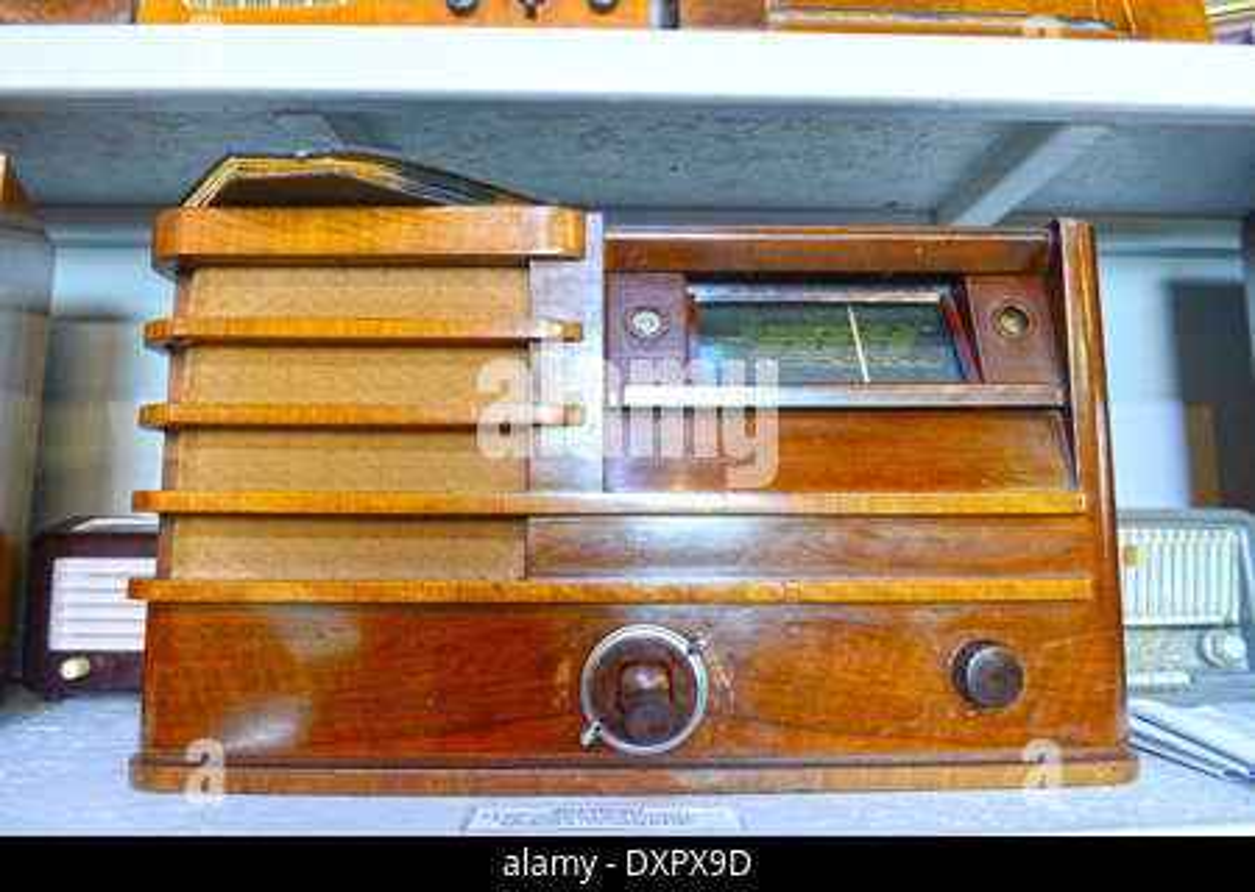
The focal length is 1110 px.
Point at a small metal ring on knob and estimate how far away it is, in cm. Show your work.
Location: (676, 653)
Edges: (584, 745), (701, 636)
Size in the image = √((701 - 584)² + (745 - 636)²) = 160 px
Real size ≈ 8.2 cm
Depth = focal length × real size / size in the image = 1110 × 8.2 / 160 = 56.9 cm
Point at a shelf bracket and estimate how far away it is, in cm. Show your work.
Location: (1016, 171)
Edges: (938, 224), (1100, 124)
Size in the image = √((1100 - 938)² + (224 - 124)²) = 190 px
Real size ≈ 14.0 cm
Depth = focal length × real size / size in the image = 1110 × 14.0 / 190 = 81.8 cm
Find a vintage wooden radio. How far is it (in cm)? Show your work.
Location: (626, 505)
Edges: (140, 497), (1111, 514)
Size in the image = √((1111 - 140)² + (514 - 497)²) = 971 px
Real size ≈ 51.7 cm
Depth = focal length × real size / size in the image = 1110 × 51.7 / 971 = 59.1 cm
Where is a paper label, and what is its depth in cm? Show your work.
Location: (601, 818)
Edges: (467, 820), (737, 818)
Size in the image = √((737 - 467)² + (820 - 818)²) = 270 px
Real size ≈ 13.0 cm
Depth = focal length × real size / size in the image = 1110 × 13.0 / 270 = 53.4 cm
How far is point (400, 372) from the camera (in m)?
0.604
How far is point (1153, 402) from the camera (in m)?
1.023
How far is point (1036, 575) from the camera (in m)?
0.595
